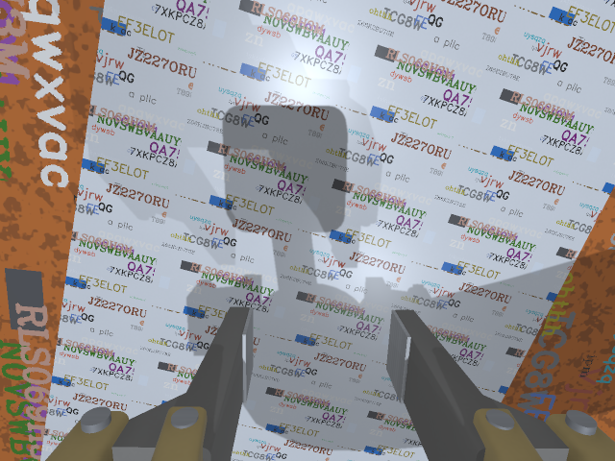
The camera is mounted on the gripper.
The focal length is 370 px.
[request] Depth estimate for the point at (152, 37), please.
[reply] 13.2 centimetres
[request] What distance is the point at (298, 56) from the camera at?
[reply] 13.5 centimetres
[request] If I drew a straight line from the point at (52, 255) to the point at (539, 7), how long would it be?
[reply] 21.4 centimetres
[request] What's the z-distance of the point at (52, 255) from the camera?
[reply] 15.3 centimetres
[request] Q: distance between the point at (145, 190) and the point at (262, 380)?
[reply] 10.1 centimetres
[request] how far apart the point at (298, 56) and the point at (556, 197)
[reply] 12.0 centimetres
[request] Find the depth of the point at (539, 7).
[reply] 13.3 centimetres
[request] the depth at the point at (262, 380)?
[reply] 17.3 centimetres
